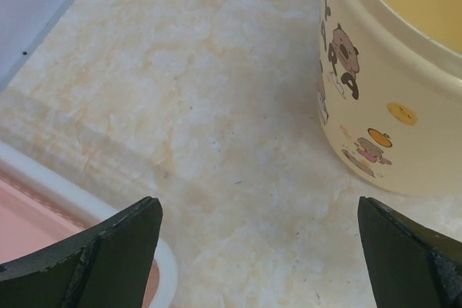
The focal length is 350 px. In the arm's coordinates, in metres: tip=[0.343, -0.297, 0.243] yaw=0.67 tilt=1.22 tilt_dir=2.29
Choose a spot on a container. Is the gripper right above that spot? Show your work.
Container: pixel (439, 127)
Going straight down, the gripper lands at: (285, 253)
Gap right in the image ~ 0.090 m
Gap up in the image ~ 0.044 m
Image right, in the arm's axes = (cos(yaw), sin(yaw)) = (cos(0.67), sin(0.67)) = (0.784, 0.621)
Image up, in the arm's axes = (-sin(yaw), cos(yaw)) = (-0.621, 0.784)
Move = gap right * image right + gap up * image up = 0.090 * (0.784, 0.621) + 0.044 * (-0.621, 0.784) = (0.043, 0.090) m
Goal = tip + move = (0.343, -0.297) + (0.043, 0.090) = (0.386, -0.207) m
Length of the move = sqrt(0.043**2 + 0.090**2) = 0.100 m
Lined up (within 0.02 m)? 0.100 >= 0.02, so no
